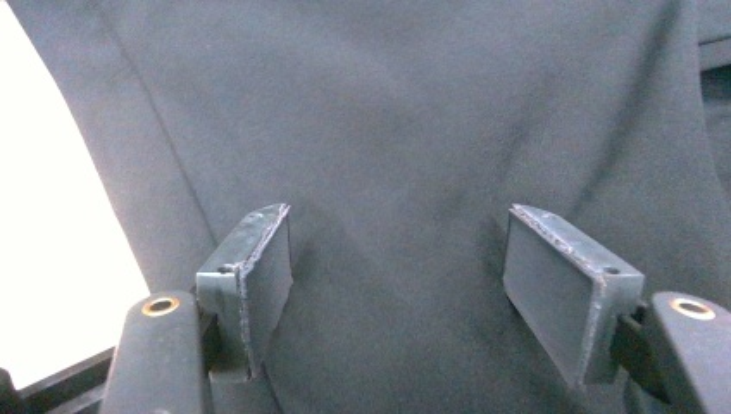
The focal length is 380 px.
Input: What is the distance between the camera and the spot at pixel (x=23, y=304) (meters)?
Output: Roughly 0.137 m.
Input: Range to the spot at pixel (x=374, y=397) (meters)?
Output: Somewhere near 0.119 m.
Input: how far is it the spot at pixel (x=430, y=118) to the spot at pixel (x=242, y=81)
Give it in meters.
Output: My estimate is 0.085 m.
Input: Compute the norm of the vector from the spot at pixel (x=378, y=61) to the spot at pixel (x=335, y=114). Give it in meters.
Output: About 0.032 m, straight-line.
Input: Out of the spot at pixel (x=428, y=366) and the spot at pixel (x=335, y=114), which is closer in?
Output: That's the spot at pixel (x=428, y=366).
